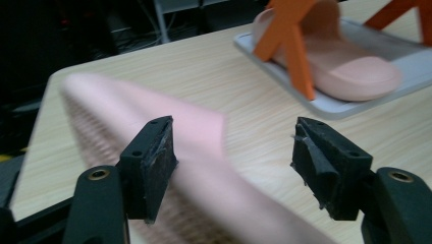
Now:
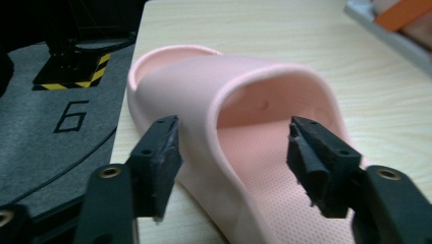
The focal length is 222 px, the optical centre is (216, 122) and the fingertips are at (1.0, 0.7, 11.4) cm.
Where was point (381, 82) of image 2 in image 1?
[256, 113]
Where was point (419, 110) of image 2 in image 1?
[281, 134]
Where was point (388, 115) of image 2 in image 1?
[258, 145]
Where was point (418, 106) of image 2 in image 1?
[281, 130]
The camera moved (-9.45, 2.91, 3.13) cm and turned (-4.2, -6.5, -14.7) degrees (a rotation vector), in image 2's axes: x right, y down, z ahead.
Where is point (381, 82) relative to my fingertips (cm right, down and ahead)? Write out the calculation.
Match in image 1: (256, 113)
Lens distortion: small
Corrected for the turn = (256, 113) rotated by (4.2, 6.5, 14.7) degrees = (286, 110)
Shift in x = 286 − 381 = -95 px
Pixels from centre = 286 − 216 = 70 px
Depth = (focal length × move right − pixels from centre × move ahead) ÷ shift = (222 × (-9.45) − 70 × 3.13) ÷ (-95) = (-2097.9 − 219.1) ÷ (-95) = -2317 ÷ (-95) = 24.4 cm
Right of the camera ≈ 18.4 cm
Down from the camera ≈ -4.4 cm
From the fingertips = (right, down, depth) − fingertips = (18.4, -4.4, 24.4) − (1.0, 0.7, 11.4) = (17.4, -5.1, 13.0) cm
If I closed now, would that point be between the fingertips? no
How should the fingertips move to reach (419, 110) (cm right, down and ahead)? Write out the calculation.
Match in image 1: (281, 134)
Lens distortion: small
Corrected for the turn = (281, 134) rotated by (4.2, 6.5, 14.7) degrees = (305, 138)
Shift in x = 305 − 419 = -114 px
Pixels from centre = 305 − 216 = 89 px
Depth = (focal length × move right − pixels from centre × move ahead) ÷ shift = (222 × (-9.45) − 89 × 3.13) ÷ (-114) = (-2097.9 − 278.57) ÷ (-114) = -2376.47 ÷ (-114) = 20.8 cm
Right of the camera ≈ 19.2 cm
Down from the camera ≈ -1.1 cm
From the fingertips = (right, down, depth) − fingertips = (19.2, -1.1, 20.8) − (1.0, 0.7, 11.4) = (18.2, -1.8, 9.4) cm
If I closed now, would that point be between the fingertips? no
